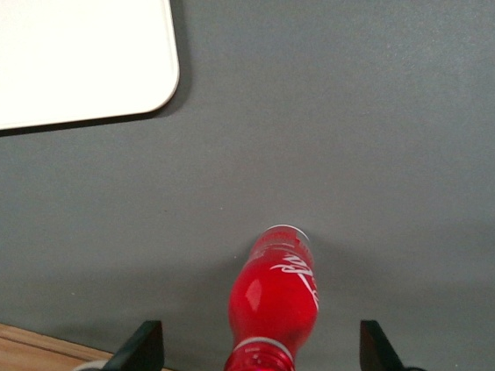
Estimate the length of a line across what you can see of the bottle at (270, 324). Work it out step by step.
True size ≈ 4.3 cm
Edges: (229, 320), (311, 328)
Apparent size = √((311 − 229)² + (328 − 320)²) = 82 px
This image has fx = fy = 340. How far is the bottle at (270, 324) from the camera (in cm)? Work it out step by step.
Depth = focal length × true size ÷ apparent size = 340 × 4.3 ÷ 82 = 17.8 cm
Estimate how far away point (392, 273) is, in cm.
29.9
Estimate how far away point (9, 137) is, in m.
0.290
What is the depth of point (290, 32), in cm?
27.0
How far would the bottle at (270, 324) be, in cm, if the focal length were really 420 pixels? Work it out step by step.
Depth = focal length × true size ÷ apparent size = 420 × 4.3 ÷ 82 = 22.0 cm
